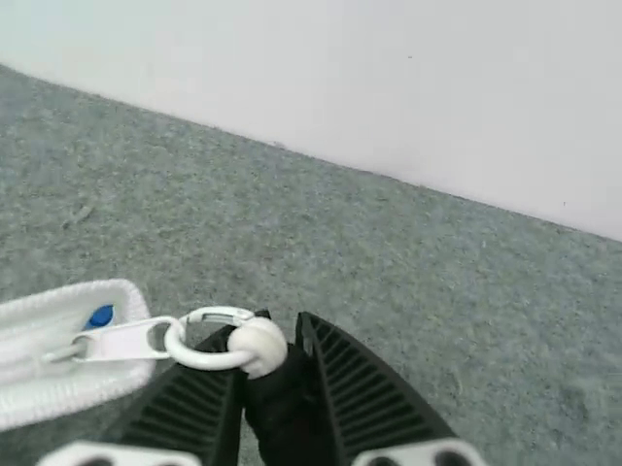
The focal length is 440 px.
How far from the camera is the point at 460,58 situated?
39.1cm

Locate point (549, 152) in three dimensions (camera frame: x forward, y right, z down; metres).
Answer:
(0.445, 0.232, -0.081)

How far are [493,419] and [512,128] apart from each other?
0.27 meters

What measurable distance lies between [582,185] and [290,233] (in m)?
0.32

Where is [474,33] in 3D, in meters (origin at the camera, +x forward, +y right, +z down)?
(0.373, 0.131, -0.170)

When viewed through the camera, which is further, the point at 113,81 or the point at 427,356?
the point at 113,81

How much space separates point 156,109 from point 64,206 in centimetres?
15.2

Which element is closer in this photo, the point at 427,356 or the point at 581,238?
the point at 427,356

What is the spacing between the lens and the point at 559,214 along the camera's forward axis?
1.643 ft

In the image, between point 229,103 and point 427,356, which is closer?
point 427,356

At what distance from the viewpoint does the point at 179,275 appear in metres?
0.33

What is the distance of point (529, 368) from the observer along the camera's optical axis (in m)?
0.35

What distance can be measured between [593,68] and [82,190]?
1.467 ft

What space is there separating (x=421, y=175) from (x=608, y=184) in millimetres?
193

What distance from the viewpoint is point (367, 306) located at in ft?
1.18

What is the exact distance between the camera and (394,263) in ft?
1.31

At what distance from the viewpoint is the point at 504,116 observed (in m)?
0.42

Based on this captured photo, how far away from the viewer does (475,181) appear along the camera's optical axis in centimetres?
48.4

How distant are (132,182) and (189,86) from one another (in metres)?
0.12

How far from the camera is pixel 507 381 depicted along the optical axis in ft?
1.12

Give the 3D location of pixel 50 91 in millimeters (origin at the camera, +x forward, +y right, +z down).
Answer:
(449, -276, -145)
